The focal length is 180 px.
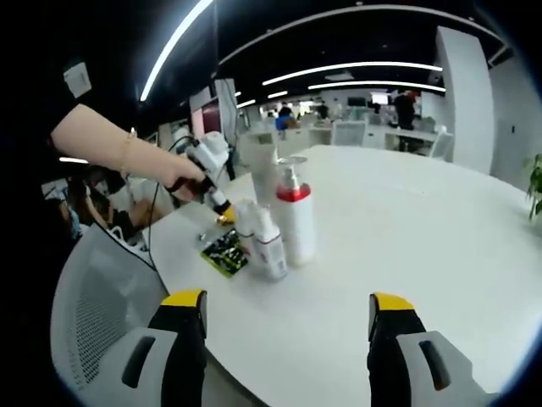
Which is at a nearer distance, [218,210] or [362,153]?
[218,210]

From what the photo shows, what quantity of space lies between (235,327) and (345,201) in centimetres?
37.5

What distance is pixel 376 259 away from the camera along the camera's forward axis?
255 mm

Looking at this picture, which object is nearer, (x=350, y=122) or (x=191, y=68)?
(x=191, y=68)

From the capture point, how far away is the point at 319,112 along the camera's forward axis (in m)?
4.454

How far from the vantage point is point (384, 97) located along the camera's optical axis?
3721 mm

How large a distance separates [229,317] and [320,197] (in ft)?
1.209

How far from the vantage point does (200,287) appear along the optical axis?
0.255 meters

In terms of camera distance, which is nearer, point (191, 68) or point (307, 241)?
point (307, 241)

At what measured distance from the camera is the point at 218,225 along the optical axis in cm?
43.0

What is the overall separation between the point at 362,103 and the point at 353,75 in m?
0.862

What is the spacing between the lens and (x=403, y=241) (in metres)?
0.272

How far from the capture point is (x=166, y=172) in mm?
259

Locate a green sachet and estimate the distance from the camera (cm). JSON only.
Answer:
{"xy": [224, 252], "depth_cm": 33.0}

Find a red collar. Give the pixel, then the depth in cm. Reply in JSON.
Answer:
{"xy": [293, 194], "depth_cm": 21.8}

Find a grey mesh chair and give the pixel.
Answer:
(93, 314)

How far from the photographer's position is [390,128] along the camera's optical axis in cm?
228.9

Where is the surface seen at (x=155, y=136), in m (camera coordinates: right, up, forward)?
(-1.028, 0.598, 1.103)

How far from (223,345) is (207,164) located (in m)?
0.308

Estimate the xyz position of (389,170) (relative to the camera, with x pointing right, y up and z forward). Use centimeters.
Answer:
(42.9, 15.8, 59.9)
